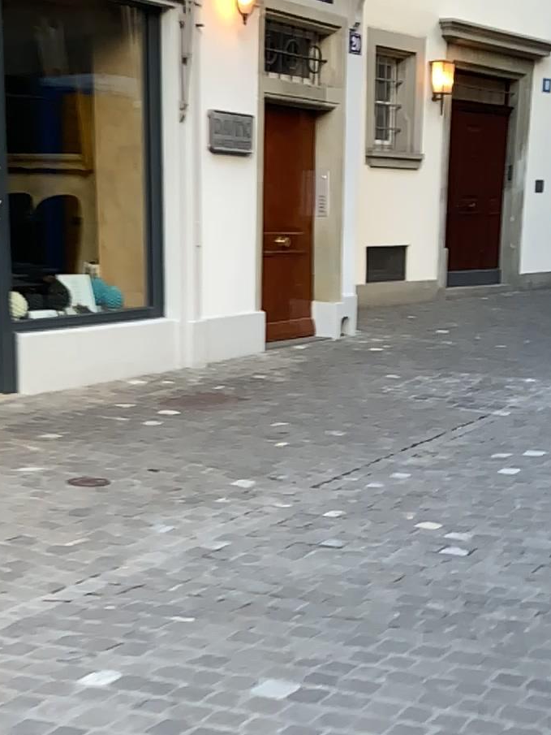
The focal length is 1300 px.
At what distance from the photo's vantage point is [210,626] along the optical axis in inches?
154

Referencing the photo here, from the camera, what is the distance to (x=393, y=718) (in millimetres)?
3164

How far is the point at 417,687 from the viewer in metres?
3.37

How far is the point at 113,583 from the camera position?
433 centimetres
